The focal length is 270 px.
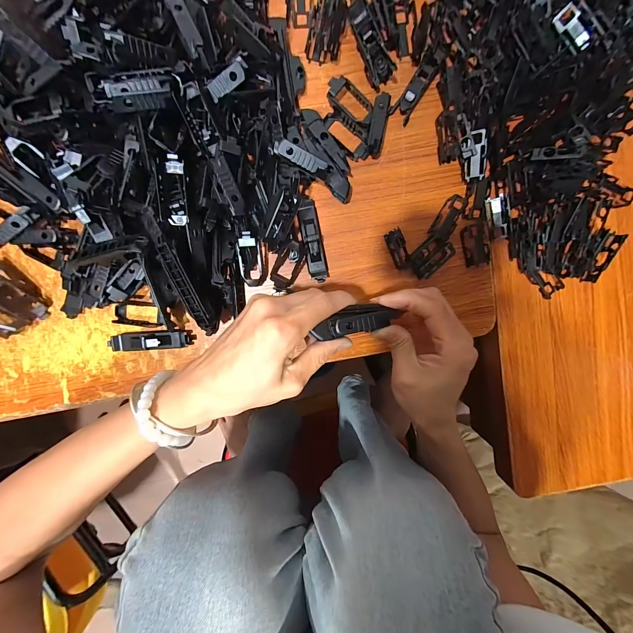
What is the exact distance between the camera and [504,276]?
280mm

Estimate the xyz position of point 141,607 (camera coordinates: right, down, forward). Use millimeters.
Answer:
(-95, 158, 148)

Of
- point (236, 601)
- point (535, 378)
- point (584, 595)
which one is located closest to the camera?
point (236, 601)

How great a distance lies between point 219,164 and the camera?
21.5 centimetres

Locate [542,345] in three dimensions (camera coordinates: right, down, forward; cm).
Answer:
(24.2, 3.1, 29.1)

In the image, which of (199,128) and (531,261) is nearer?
(199,128)

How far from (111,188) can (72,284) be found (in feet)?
0.35

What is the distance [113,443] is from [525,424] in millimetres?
386

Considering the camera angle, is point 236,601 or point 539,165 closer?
point 236,601

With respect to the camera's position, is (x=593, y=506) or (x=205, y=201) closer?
(x=205, y=201)

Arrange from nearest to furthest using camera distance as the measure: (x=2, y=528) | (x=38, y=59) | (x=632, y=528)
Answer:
(x=2, y=528) < (x=38, y=59) < (x=632, y=528)

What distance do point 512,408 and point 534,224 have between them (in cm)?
19.3

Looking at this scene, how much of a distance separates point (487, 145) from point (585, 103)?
0.261 ft

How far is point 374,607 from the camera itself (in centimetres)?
13.8

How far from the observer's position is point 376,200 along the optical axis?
26.8 centimetres

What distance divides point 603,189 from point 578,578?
573 millimetres

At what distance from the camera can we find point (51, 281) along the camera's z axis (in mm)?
274

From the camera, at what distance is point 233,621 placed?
0.14 metres

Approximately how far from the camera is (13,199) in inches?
9.52

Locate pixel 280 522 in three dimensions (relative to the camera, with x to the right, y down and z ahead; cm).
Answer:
(-2.7, 15.5, 20.5)

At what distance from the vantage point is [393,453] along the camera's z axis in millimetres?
251

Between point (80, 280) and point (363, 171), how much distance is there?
11.32 inches

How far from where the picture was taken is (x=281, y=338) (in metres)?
0.16
